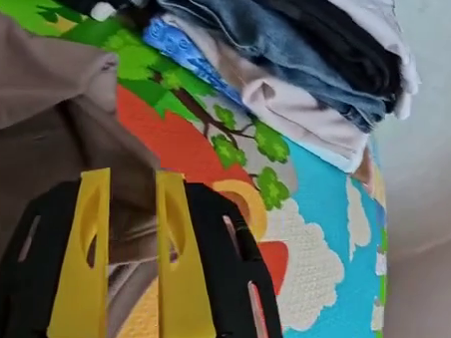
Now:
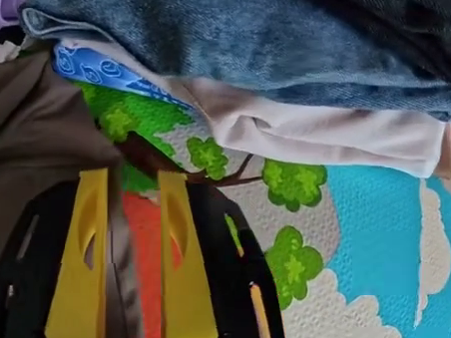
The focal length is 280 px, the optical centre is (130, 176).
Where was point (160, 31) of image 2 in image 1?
[245, 25]
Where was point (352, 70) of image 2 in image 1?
[321, 72]
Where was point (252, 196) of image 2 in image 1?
[248, 147]
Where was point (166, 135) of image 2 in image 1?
[202, 97]
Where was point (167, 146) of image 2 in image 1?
[202, 101]
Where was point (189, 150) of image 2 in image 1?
[214, 109]
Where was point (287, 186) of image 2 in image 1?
[268, 148]
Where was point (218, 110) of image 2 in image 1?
[250, 78]
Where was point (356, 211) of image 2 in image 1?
[308, 176]
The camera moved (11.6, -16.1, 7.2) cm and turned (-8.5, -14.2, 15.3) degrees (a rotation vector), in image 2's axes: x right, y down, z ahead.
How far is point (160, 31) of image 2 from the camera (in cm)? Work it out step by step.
In image 1: (245, 25)
Lens distortion: too large to triangulate
Depth ≈ 13.5 cm
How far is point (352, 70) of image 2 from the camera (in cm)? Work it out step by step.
In image 1: (321, 72)
Lens distortion: too large to triangulate
Depth ≈ 11.7 cm
